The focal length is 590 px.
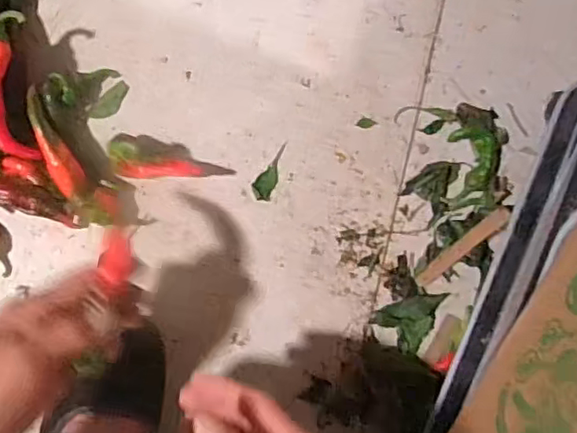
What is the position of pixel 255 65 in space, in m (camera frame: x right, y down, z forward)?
(-0.029, -0.128, 0.490)

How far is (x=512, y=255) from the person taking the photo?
0.453 m

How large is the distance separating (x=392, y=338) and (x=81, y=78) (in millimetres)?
339

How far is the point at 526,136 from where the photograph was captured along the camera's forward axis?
52.1 cm

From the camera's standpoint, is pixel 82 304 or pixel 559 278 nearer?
pixel 82 304

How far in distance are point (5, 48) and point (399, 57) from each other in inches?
12.61

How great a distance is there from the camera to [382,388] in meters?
0.523

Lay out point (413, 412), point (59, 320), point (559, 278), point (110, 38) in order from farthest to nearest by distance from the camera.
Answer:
point (413, 412) > point (110, 38) > point (559, 278) > point (59, 320)

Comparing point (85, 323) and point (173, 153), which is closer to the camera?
point (85, 323)

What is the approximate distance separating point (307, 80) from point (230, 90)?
66 mm

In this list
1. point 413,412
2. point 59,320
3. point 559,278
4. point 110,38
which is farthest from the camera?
point 413,412

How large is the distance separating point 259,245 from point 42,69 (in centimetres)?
23.1

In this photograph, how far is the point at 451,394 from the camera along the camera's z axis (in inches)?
18.01

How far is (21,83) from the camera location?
44.7 cm

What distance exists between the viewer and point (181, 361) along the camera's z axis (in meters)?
0.500

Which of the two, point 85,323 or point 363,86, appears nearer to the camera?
point 85,323

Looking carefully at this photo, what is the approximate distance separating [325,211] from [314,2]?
0.582 feet

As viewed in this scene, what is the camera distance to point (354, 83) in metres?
0.503

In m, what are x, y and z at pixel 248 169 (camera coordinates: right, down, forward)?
(-0.036, -0.041, 0.497)

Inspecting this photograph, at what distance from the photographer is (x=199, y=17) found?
18.88 inches

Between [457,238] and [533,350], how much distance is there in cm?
13.6

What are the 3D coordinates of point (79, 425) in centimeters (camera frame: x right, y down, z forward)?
(-16.1, 15.8, 45.2)

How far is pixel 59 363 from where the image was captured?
0.327 metres
